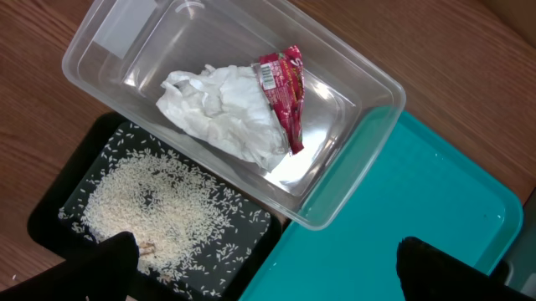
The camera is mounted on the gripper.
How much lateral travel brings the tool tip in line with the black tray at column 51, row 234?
Estimate: 0.29 m left.
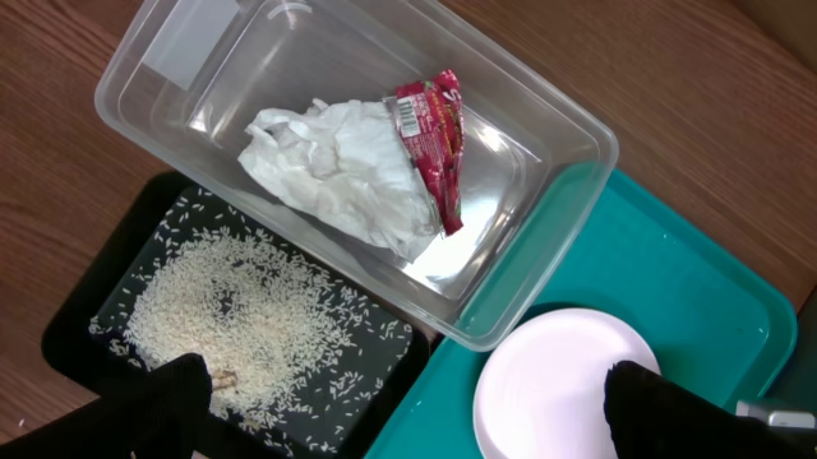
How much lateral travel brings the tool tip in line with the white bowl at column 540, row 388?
Estimate: 0.13 m right.
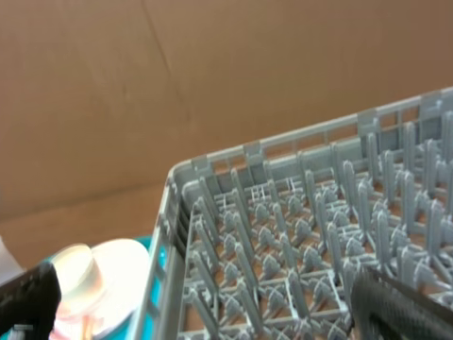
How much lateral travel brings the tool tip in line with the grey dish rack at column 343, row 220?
Estimate: 0.19 m right.
